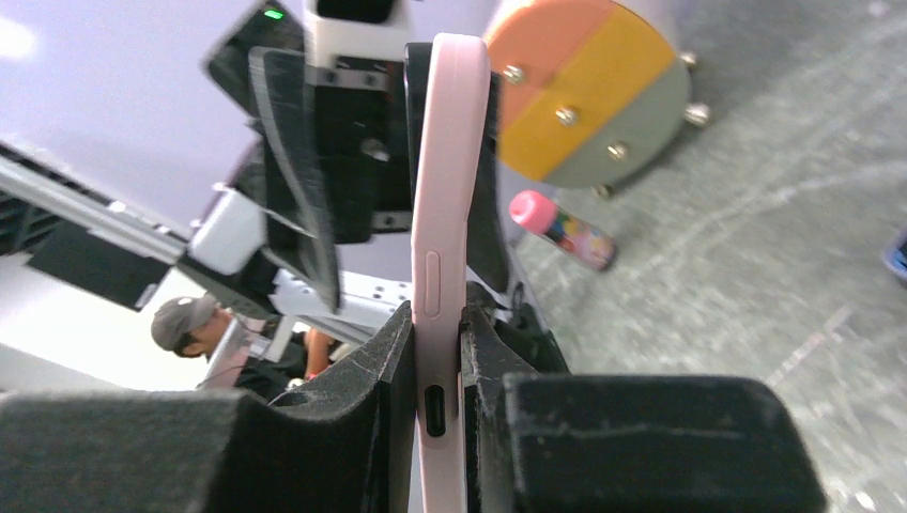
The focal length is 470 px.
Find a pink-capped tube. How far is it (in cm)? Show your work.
Pixel: (556, 227)
Edge pixels: (513, 199), (612, 260)
Span in the image = √((612 − 513)² + (260 − 199)²) = 116 px
True span ≈ 13.8 cm
Depth = focal length × true span / span in the image = 470 × 13.8 / 116 = 55.9 cm
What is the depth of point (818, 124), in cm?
38.9
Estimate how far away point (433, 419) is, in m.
0.120
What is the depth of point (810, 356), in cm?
30.6
